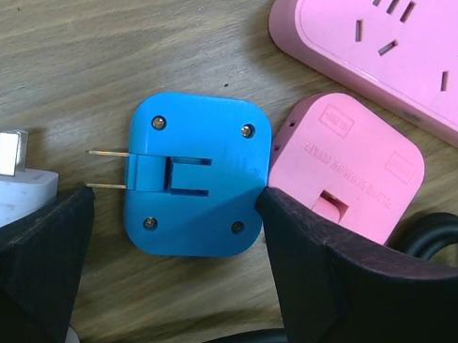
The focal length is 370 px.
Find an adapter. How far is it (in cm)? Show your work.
Location: (342, 162)
Opposite edges: (283, 126), (411, 199)
Span in the image = √((411 − 283)² + (199 − 126)²) = 147 px
Physical span ≈ 6.5 cm
Distance = focal length × physical span ÷ span in the image = 370 × 6.5 ÷ 147 = 16.4 cm
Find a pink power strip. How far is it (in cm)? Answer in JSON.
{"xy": [391, 22], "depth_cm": 13.4}
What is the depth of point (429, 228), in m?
0.169
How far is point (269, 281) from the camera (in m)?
0.172
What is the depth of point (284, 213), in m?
0.117
